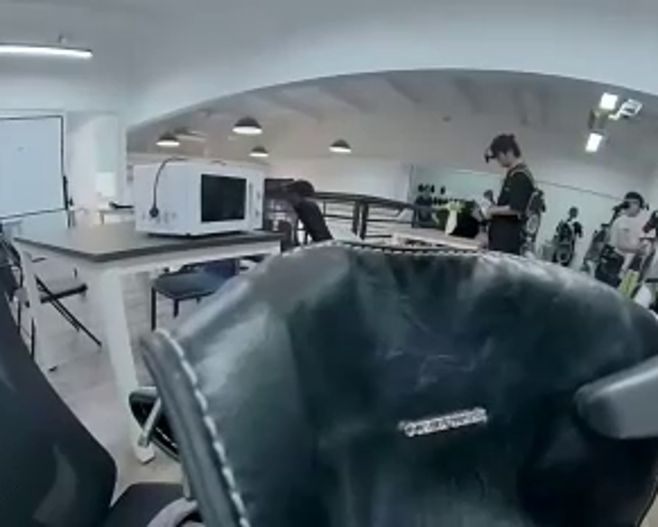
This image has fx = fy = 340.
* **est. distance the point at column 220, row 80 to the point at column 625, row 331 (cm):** 484
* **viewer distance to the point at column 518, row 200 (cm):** 263
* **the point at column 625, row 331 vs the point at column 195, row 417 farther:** point at column 625, row 331
